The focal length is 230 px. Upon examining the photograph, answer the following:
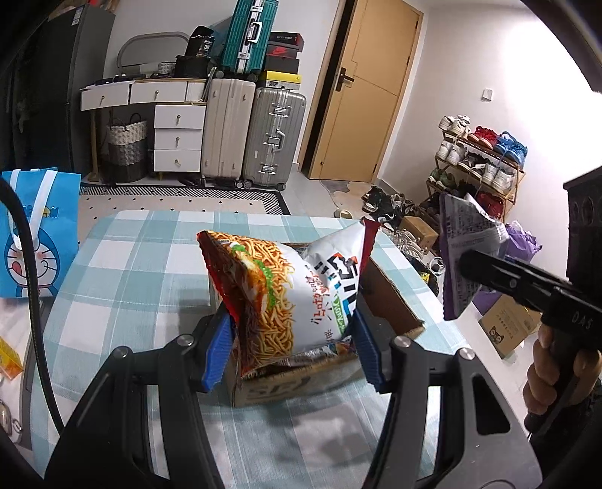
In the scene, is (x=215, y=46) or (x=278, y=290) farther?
(x=215, y=46)

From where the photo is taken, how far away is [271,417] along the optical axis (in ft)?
0.723

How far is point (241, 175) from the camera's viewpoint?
1.982 metres

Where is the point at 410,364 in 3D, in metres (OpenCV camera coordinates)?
(0.039, 0.043, 0.061)

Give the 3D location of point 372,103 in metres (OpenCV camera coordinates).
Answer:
(0.911, -1.542, 2.269)

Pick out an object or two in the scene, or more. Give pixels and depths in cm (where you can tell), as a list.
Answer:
- noodle snack bag [286, 286]: 9.1 cm
- open cardboard box [391, 301]: 28.9 cm
- purple bag [463, 241]
- shoe rack [478, 162]: 132.4 cm
- blue cartoon gift bag [38, 233]

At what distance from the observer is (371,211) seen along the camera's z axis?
2.194m

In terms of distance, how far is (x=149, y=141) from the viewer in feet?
5.316

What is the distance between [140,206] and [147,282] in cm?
144.1

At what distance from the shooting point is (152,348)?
256 millimetres

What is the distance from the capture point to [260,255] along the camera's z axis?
97 millimetres

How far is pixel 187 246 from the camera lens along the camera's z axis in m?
0.449

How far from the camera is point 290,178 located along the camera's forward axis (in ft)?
8.519

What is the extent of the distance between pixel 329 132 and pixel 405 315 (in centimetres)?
249.7

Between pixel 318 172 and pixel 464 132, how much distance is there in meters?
1.732

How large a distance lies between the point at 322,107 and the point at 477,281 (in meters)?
2.682

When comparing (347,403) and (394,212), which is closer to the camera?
(347,403)

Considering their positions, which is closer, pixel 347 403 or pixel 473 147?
pixel 347 403
